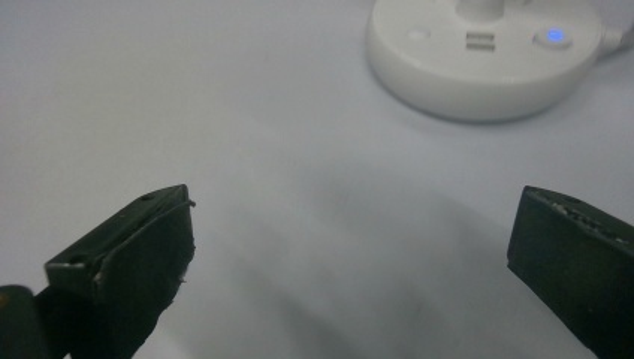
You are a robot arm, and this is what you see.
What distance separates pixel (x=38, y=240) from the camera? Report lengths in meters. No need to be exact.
Maybe 0.15 m.
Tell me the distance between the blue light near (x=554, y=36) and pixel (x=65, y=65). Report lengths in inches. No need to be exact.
The distance is about 12 in.
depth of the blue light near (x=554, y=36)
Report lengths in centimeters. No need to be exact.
The camera is 16 cm from the blue light near (x=554, y=36).
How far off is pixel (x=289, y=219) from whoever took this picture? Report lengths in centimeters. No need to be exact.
Somewhere near 15 cm.
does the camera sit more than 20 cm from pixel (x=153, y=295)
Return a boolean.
False
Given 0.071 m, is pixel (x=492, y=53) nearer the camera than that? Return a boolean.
False
